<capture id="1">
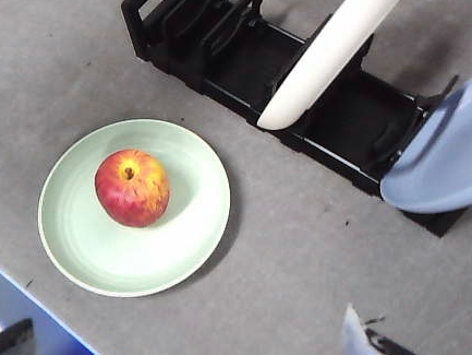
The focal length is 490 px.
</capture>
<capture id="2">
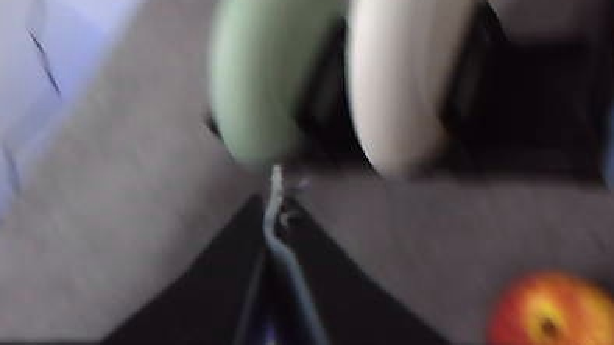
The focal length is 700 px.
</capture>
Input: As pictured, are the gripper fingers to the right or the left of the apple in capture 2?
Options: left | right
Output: left
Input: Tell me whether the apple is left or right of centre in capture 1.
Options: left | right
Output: left
